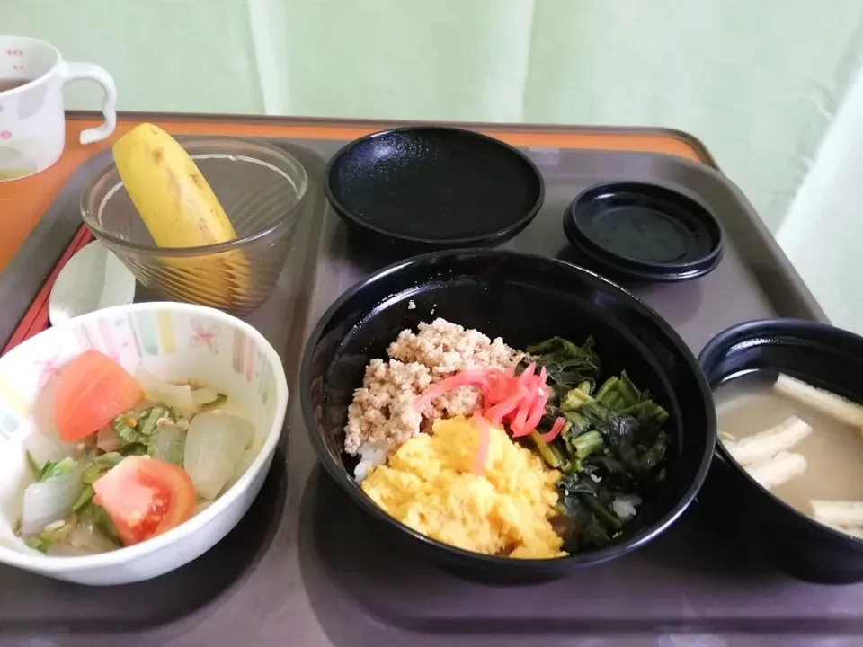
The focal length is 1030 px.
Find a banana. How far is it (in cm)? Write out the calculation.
Pixel: (181, 217)
Opposite edges: (132, 128), (233, 308)
Apparent size = √((233 − 132)² + (308 − 128)²) = 206 px
True size ≈ 9.6 cm
Depth = focal length × true size ÷ apparent size = 1030 × 9.6 ÷ 206 = 48.0 cm
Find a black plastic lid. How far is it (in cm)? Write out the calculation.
Pixel: (645, 232)
Opposite edges: (564, 214), (720, 248)
Apparent size = √((720 − 564)² + (248 − 214)²) = 160 px
True size ≈ 8.7 cm
Depth = focal length × true size ÷ apparent size = 1030 × 8.7 ÷ 160 = 56.0 cm
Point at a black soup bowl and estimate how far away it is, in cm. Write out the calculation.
Pixel: (519, 322)
Opposite edges: (317, 329), (713, 422)
Apparent size = √((713 − 317)² + (422 − 329)²) = 407 px
True size ≈ 18.1 cm
Depth = focal length × true size ÷ apparent size = 1030 × 18.1 ÷ 407 = 45.8 cm
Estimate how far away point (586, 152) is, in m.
0.627
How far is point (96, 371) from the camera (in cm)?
42.7
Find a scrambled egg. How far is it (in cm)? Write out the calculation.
Pixel: (469, 495)
Opposite edges: (372, 470), (550, 517)
Apparent size = √((550 − 372)² + (517 − 470)²) = 184 px
True size ≈ 7.4 cm
Depth = focal length × true size ÷ apparent size = 1030 × 7.4 ÷ 184 = 41.4 cm
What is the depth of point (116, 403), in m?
0.427
